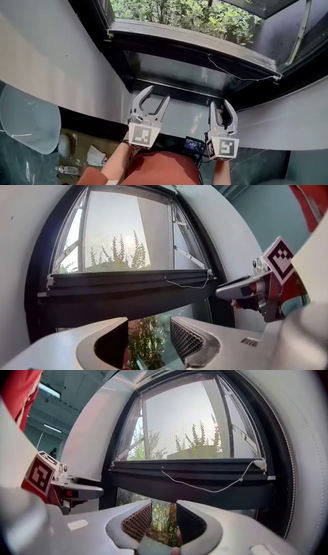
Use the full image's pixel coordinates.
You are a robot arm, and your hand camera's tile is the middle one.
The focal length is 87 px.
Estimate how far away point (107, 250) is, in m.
0.53
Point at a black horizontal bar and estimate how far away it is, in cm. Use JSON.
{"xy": [129, 281], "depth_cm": 23.2}
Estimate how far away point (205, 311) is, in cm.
48.7
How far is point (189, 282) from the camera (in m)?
0.32
